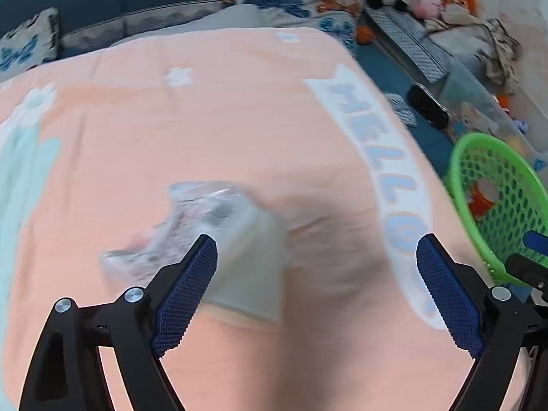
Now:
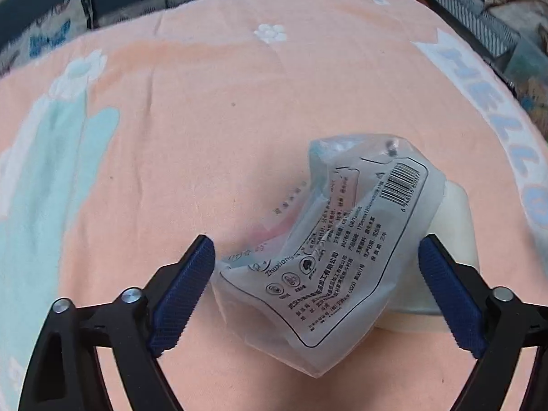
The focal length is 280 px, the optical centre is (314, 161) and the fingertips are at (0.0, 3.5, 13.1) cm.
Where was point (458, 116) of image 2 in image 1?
[326, 149]
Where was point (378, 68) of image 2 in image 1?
[261, 108]
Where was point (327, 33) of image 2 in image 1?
[224, 76]
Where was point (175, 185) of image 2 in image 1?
[92, 202]
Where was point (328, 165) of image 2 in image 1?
[175, 200]
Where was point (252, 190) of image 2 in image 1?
[143, 209]
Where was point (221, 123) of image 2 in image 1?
[127, 156]
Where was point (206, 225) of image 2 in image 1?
[109, 233]
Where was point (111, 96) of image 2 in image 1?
[56, 128]
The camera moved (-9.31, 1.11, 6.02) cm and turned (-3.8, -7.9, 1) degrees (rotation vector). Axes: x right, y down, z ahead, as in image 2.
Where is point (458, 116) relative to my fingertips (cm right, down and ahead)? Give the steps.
Same point in image 1: (326, 149)
Lens distortion: too large to triangulate
Depth by eye ≈ 26.7 cm
Right of the camera ≈ 15.3 cm
Down from the camera ≈ -4.9 cm
From the fingertips = (right, down, depth) − fingertips = (15.3, -4.9, 26.7) − (0.0, 3.5, 13.1) = (15.3, -8.4, 13.6) cm
If I closed now, would that point be between the fingertips? no
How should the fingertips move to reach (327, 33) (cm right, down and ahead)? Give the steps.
Same point in image 1: (224, 76)
Lens distortion: too large to triangulate
Depth by eye ≈ 31.4 cm
Right of the camera ≈ 1.5 cm
Down from the camera ≈ -15.6 cm
From the fingertips = (right, down, depth) − fingertips = (1.5, -15.6, 31.4) − (0.0, 3.5, 13.1) = (1.5, -19.1, 18.3) cm
If I closed now, would that point be between the fingertips? no
